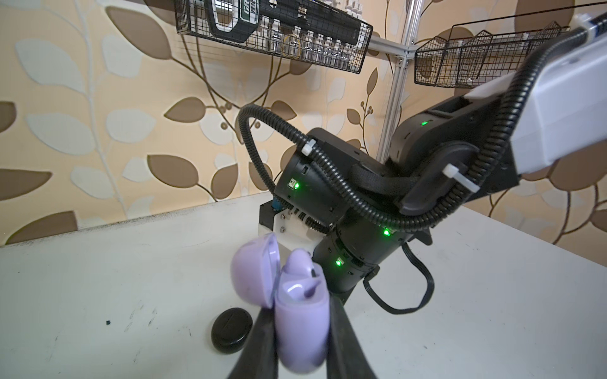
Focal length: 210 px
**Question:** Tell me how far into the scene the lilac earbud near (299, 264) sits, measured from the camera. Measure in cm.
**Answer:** Roughly 8.7 cm

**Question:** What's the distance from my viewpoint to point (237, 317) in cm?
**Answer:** Roughly 26.9 cm

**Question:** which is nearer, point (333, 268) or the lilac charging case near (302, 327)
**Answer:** The lilac charging case near (302, 327)

